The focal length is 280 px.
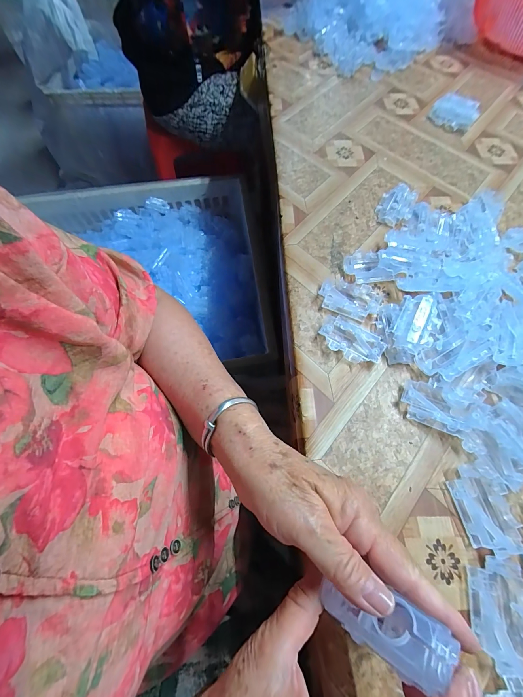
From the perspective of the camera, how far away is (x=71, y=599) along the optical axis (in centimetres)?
16.2

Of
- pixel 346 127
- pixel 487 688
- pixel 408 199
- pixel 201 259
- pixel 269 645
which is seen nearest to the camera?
pixel 269 645

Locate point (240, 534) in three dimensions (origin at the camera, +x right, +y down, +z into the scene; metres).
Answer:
(-0.028, 0.248, 0.373)

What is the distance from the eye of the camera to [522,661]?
0.204 m

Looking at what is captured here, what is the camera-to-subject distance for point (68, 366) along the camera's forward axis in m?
0.176

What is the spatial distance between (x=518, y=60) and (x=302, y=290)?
65.5 cm

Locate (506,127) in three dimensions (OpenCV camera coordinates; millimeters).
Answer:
(395, -356, 452)

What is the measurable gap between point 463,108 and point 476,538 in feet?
1.911

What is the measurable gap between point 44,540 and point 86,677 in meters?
0.093

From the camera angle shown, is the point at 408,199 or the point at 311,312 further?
the point at 408,199

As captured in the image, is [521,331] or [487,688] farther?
[521,331]

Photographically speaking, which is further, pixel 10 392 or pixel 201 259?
pixel 201 259

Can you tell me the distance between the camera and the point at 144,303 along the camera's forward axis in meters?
0.264

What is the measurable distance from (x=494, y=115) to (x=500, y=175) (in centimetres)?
14.0

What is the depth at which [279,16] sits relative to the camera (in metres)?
0.556

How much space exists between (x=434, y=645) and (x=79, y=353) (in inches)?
9.88

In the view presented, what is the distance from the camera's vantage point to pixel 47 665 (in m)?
0.156

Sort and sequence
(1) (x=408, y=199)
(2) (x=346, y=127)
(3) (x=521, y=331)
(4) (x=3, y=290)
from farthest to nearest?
(2) (x=346, y=127) > (1) (x=408, y=199) > (3) (x=521, y=331) > (4) (x=3, y=290)

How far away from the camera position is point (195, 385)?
0.234 m

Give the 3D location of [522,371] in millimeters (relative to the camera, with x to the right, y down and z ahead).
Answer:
(264, 23, 284)

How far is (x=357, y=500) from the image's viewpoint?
168 mm

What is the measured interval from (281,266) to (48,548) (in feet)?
1.088

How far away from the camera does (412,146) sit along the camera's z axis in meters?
0.437
